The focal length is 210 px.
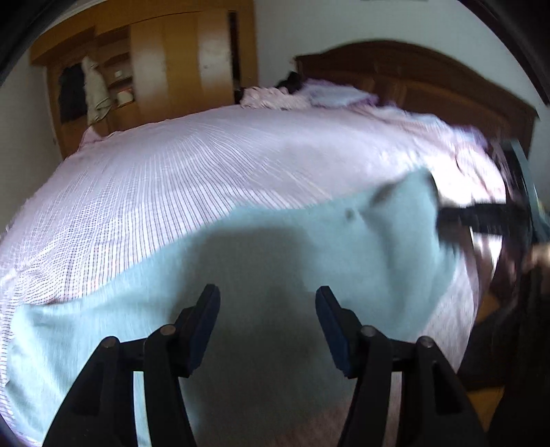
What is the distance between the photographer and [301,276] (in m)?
0.17

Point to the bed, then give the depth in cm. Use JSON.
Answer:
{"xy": [206, 165], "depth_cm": 36.2}

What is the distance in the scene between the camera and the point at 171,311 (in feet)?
0.46

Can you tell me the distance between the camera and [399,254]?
18.0cm

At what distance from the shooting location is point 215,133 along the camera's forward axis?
0.59m

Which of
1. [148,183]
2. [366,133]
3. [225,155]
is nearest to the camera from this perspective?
[148,183]

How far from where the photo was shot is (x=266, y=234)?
0.21 meters

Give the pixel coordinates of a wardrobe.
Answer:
[165, 62]

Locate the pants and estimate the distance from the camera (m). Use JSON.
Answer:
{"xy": [275, 248], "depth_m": 0.192}

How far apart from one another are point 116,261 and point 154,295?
7.5 centimetres

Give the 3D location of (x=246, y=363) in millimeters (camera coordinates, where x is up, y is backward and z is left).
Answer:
(-82, -114, 13)

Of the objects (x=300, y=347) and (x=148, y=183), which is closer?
(x=300, y=347)

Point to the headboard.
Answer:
(430, 76)

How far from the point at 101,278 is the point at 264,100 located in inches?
54.98

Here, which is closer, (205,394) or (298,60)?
(205,394)

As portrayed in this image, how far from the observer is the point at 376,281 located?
6.37 inches

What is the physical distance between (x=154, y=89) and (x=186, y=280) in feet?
8.89

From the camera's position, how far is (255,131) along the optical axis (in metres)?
0.56

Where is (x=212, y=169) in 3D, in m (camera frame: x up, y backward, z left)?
(0.111, -0.346, 0.096)

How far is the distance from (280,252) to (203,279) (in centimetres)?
7.1

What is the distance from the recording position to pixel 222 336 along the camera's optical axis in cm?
12.9
